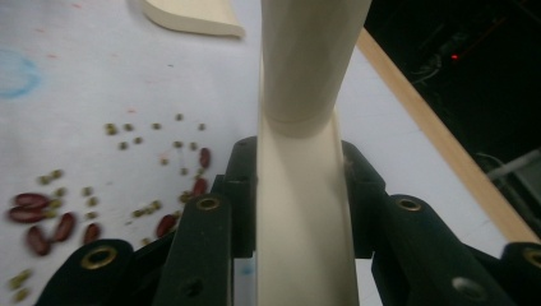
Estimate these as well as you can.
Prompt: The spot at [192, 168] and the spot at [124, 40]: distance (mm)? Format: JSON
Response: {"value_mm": 139}

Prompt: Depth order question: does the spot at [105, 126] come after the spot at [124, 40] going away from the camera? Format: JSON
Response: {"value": false}

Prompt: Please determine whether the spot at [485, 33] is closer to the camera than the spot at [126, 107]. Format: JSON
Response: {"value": false}

